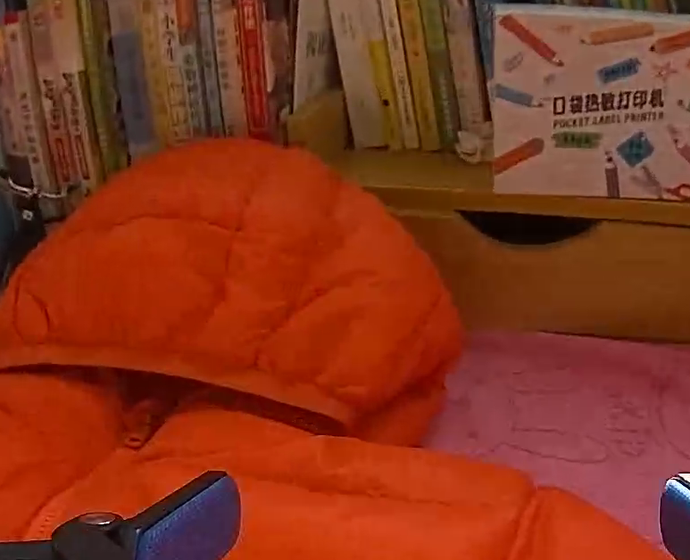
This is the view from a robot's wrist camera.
From where the camera sits, does pixel <648, 510> lie nearer than pixel <439, 519>? Answer: No
In this image, which is closer: the printer box or pixel <350, 549>? Write "skip" for anything that's not in the picture. Answer: pixel <350, 549>
